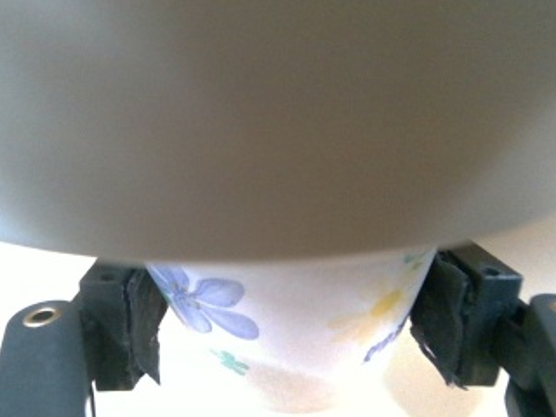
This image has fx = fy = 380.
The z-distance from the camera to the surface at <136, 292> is 7.1 cm.
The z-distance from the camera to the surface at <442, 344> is 8.1 cm.
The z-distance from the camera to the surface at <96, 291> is 6.7 cm.
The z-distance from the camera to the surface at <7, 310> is 21.4 cm.
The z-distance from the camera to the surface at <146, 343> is 7.7 cm.
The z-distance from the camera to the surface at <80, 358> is 5.4 cm.
